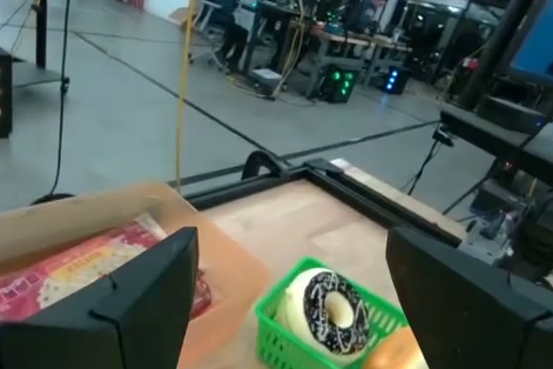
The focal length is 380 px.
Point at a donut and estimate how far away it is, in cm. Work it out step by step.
Location: (322, 314)
Edges: (290, 285), (366, 342)
Size in the image = sqrt((366 - 290)^2 + (342 - 285)^2) = 95 px
Actual size ≈ 7.9 cm
Distance = focal length * actual size / size in the image = 380 * 7.9 / 95 = 31.6 cm
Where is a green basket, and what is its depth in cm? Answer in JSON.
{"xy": [289, 356], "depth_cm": 31.4}
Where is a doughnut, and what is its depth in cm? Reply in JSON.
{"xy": [396, 362], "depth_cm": 29.9}
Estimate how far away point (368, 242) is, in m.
0.57
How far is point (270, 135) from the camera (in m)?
3.42
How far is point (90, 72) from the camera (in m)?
3.66
